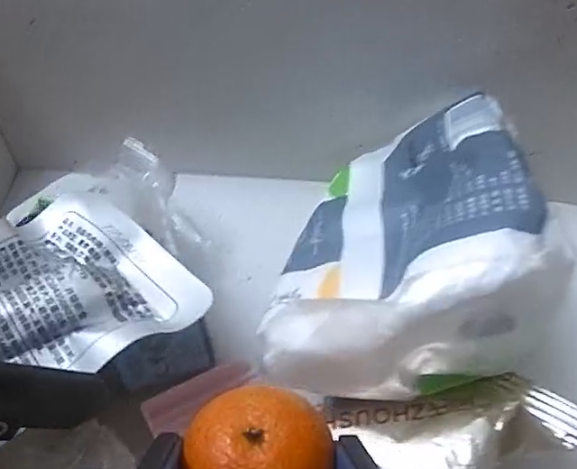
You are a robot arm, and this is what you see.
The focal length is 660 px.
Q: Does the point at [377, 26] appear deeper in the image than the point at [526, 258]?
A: yes
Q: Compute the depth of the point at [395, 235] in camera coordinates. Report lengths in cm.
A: 21.1 centimetres
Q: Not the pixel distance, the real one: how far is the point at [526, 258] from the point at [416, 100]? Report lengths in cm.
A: 10.6 centimetres
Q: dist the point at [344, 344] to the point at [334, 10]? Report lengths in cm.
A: 12.0 centimetres
